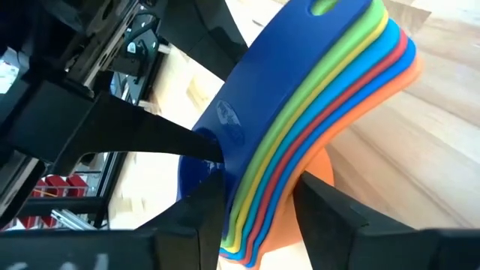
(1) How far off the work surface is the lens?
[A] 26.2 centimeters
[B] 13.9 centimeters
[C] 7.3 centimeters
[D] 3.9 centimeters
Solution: [B] 13.9 centimeters
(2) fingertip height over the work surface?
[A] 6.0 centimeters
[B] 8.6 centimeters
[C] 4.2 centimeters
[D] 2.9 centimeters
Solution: [A] 6.0 centimeters
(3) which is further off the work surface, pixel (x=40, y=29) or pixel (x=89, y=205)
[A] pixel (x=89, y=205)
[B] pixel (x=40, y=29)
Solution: [B] pixel (x=40, y=29)
